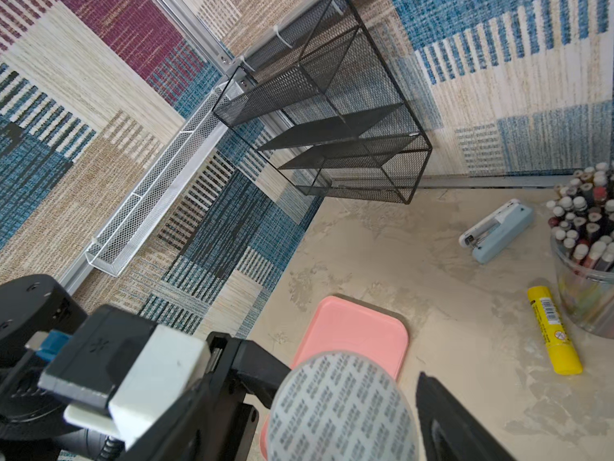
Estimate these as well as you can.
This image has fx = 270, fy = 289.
Would the stapler at (499, 227) need a longer hook than the round white printed lid at (350, 447) to pull it in to the camera?
Answer: Yes
Scanning the photo from top to bottom, do you reach the round white printed lid at (350, 447) before the stapler at (499, 227)?
Answer: No
If the round white printed lid at (350, 447) started tipping sideways toward the yellow glue stick at (564, 359), which side of the round white printed lid at (350, 447), left or right as the camera sees it, would need a brace?
Answer: Right
If a laser dot intended for the stapler at (499, 227) fell on the round white printed lid at (350, 447), would the dot be off to the right or left of where it should be?
Answer: Left
Reading the image line by line, starting at the top like a page of text, which of the yellow glue stick at (564, 359) or the stapler at (499, 227) comes later?
Answer: The yellow glue stick
